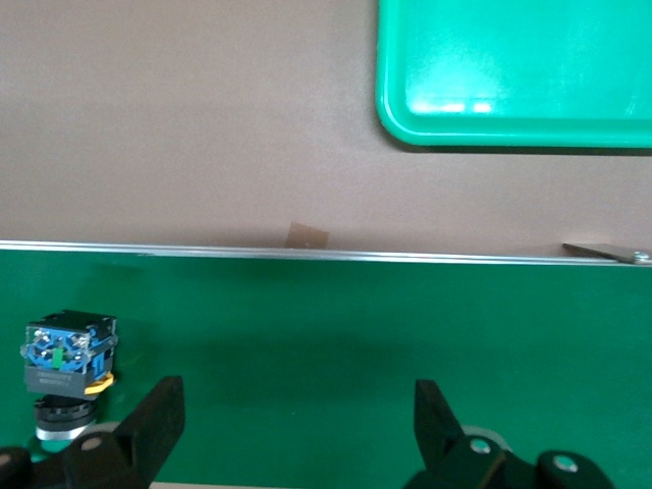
What is the distance between the camera and point (x=634, y=36)? Measure in mm.
264mm

Give the depth of point (x=151, y=32) relative to the camera. Measure in mm.
275mm

Could you check which is nearer to the camera, point (x=317, y=248) or point (x=564, y=304)?
Point (x=564, y=304)

Give the depth of point (x=110, y=270) relative to the camera. Measure in mm.
227mm

Estimate how far from the lens point (x=506, y=34) is. Measure in mm.
266mm

Compute the depth of point (x=498, y=320) in camera coordinates. Measure in mm.
225mm

How far is it from point (x=151, y=32) over to point (x=634, y=36)? Measure in mm.
331mm

